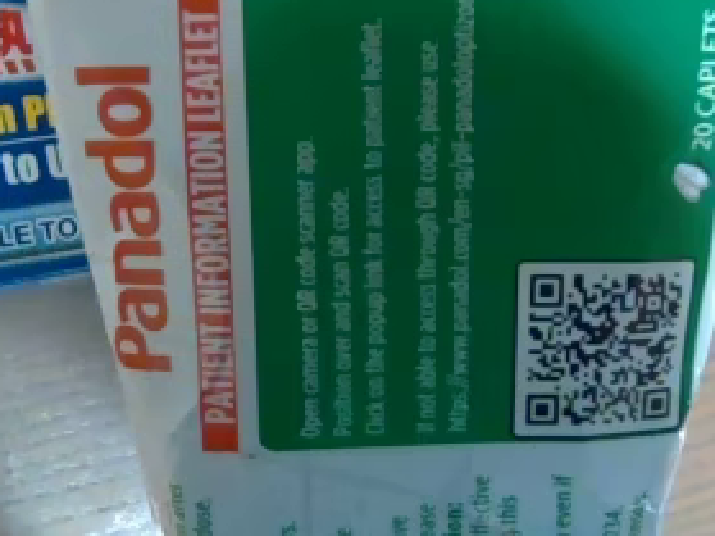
**Question:** how far is the spot at (x=434, y=191) from the spot at (x=265, y=391) in real life
**Answer:** roughly 21 mm

**Question:** So is the spot at (x=229, y=385) further from the camera than 200 mm, would you say?
**Answer:** no

**Question:** From the camera, how far is the spot at (x=695, y=337)?
**Answer:** roughly 65 mm

**Question:** depth from camera for the spot at (x=265, y=391)
**Answer:** roughly 66 mm

**Question:** Is distance camera to the spot at (x=157, y=178) smaller than 90 mm?
**Answer:** yes

